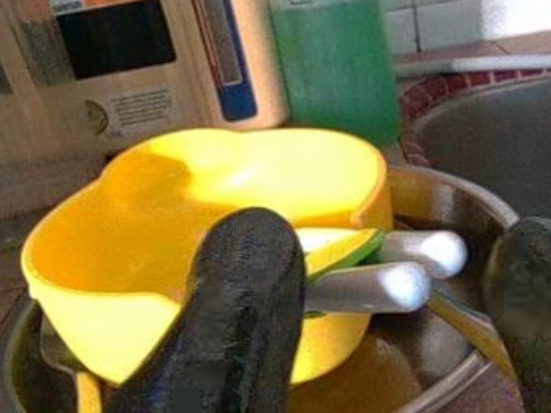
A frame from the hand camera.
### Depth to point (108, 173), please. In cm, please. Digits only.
22.8

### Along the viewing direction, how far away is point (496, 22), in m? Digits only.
0.480

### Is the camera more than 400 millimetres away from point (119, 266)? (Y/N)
N

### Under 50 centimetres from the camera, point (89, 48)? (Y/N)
Y

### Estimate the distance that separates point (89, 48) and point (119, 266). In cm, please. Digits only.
14.3

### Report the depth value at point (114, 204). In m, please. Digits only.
0.224

